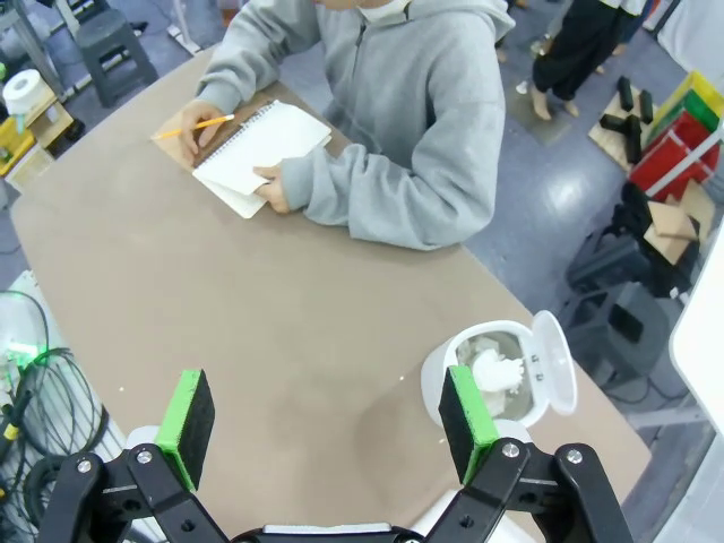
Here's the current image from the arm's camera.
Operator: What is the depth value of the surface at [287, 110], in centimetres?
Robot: 70.4 cm
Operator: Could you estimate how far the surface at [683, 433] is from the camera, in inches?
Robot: 56.4 in
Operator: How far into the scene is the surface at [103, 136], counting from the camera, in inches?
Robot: 26.3 in
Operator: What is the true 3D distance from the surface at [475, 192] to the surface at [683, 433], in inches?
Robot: 72.1 in
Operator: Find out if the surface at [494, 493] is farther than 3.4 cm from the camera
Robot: yes
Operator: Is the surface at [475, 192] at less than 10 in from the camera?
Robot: no
